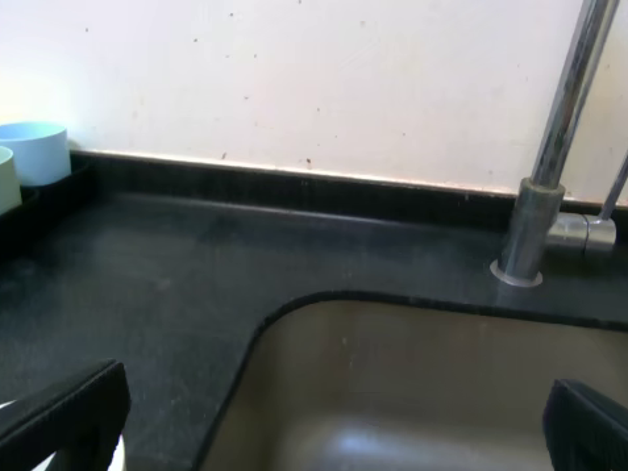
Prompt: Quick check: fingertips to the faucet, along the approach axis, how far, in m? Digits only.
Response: 0.274

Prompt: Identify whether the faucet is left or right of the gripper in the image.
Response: right

